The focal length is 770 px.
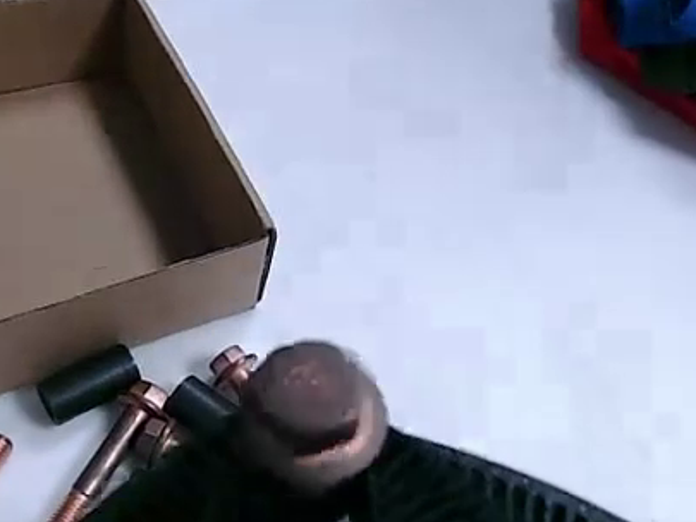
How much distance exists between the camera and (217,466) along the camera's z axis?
11.6 centimetres

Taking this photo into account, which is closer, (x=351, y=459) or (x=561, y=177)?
(x=351, y=459)

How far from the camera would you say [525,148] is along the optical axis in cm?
41.9

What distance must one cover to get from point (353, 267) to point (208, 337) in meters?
0.076

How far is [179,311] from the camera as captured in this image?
29.4 cm

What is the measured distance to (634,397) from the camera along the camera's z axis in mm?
342

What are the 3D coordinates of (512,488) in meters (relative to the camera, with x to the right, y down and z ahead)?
(0.024, 0.034, 0.114)

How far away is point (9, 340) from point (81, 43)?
16.2 cm

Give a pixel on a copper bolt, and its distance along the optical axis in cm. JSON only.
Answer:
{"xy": [102, 466], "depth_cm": 26.7}

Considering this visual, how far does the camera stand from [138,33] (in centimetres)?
34.9

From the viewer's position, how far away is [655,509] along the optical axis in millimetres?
312

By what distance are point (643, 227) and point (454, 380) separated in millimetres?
145

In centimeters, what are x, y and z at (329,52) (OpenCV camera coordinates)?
(-1.0, -11.3, 43.0)

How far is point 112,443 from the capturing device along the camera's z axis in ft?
0.891

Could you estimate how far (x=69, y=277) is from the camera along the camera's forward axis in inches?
12.38

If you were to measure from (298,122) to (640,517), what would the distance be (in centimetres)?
23.9

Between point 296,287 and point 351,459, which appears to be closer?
point 351,459

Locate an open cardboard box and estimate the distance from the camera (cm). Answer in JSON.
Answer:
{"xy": [48, 328], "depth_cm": 26.1}

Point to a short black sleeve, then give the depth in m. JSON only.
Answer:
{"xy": [90, 382], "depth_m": 0.277}
